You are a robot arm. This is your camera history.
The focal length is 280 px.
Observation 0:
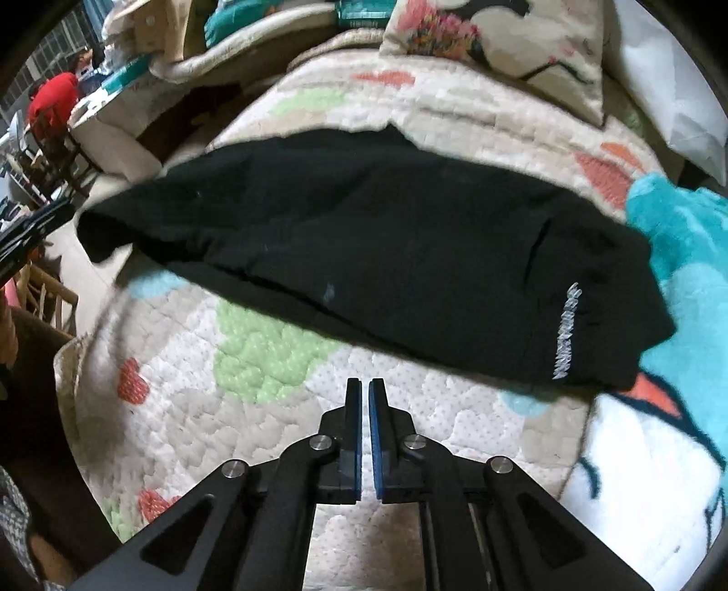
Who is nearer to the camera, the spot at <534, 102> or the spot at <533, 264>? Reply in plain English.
Of the spot at <534, 102> and the spot at <533, 264>, the camera is closer to the spot at <533, 264>.
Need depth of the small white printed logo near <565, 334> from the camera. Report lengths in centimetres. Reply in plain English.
The small white printed logo near <565, 334> appears at a camera distance of 13.6 cm.
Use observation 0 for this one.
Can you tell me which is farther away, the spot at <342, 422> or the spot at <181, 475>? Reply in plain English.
Comparing the spot at <181, 475> and the spot at <342, 422>, the more distant object is the spot at <181, 475>.
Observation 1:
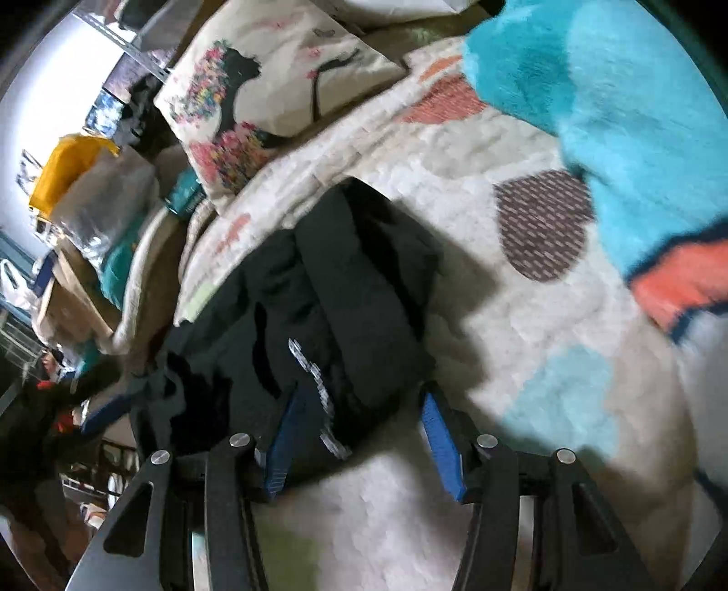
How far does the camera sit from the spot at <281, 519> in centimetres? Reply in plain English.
In this image, the depth of the spot at <281, 519> is roughly 12.3 cm.
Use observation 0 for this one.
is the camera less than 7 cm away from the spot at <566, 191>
nope
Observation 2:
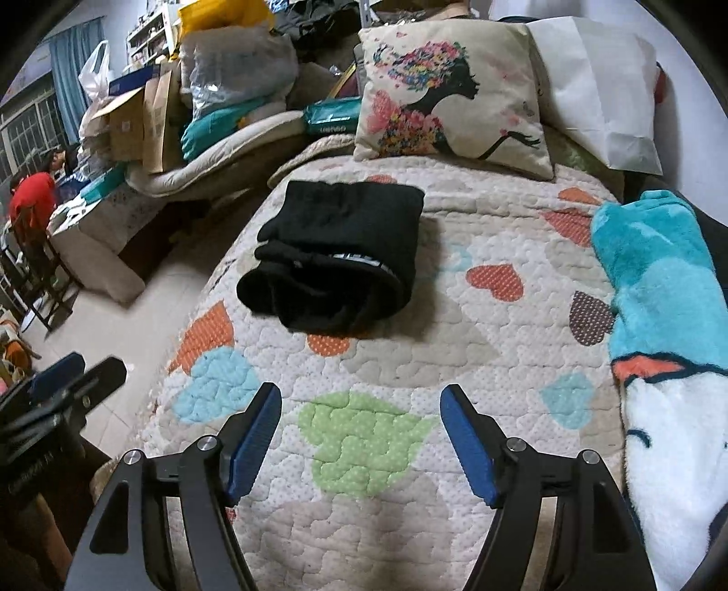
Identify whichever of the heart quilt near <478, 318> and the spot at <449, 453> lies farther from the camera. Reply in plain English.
In terms of distance to the camera, between the heart quilt near <478, 318> and the spot at <449, 453> the larger belongs to the heart quilt near <478, 318>.
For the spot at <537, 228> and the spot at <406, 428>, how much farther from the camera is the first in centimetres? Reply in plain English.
Relative to the camera, the spot at <537, 228> is deeper than the spot at <406, 428> by 11.9 cm.
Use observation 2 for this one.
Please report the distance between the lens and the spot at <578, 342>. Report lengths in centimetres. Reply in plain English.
Measured from the camera, the spot at <578, 342> is 20.8 cm away.
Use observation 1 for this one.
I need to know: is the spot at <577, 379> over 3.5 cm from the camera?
yep
